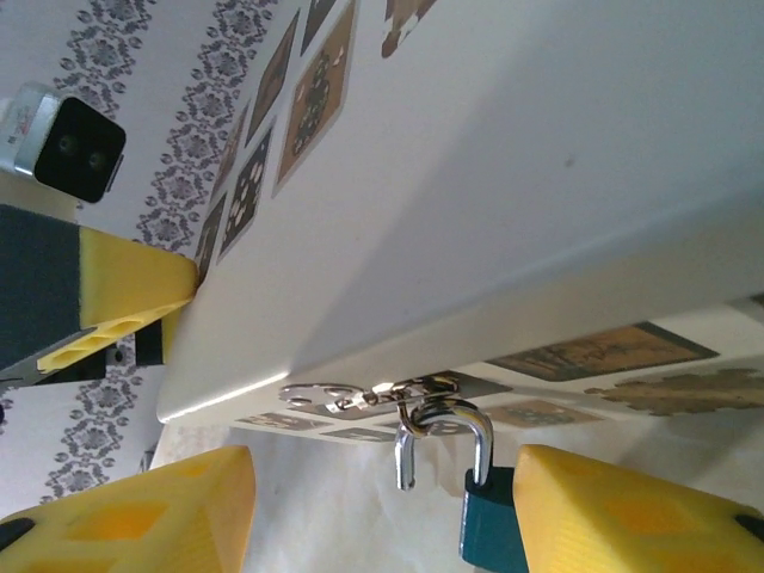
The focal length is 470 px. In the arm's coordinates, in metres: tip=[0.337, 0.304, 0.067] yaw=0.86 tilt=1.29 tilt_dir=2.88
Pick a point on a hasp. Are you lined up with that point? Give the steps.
Hasp: at (358, 392)
Where the gripper would land, going straight down: (478, 484)
Gap right in the picture ≈ 0.006 m (as if seen from straight overhead; perspective puts the point's pixel left of the landing spot)
Gap up in the picture ≈ 0.012 m
Picture right, in the arm's axes = (cos(yaw), sin(yaw)) = (cos(0.86), sin(0.86)) = (0.652, 0.758)
Picture up, in the arm's axes = (-sin(yaw), cos(yaw)) = (-0.758, 0.652)
Move = gap right * picture right + gap up * picture up = 0.006 * (0.652, 0.758) + 0.012 * (-0.758, 0.652) = (-0.005, 0.012) m
New position = tip + move = (0.337, 0.304) + (-0.005, 0.012) = (0.332, 0.316) m
Distance to move = sqrt((-0.005)^2 + 0.012^2) = 0.013 m
Lined up (within 0.02 m)? 0.013 < 0.02, so yes
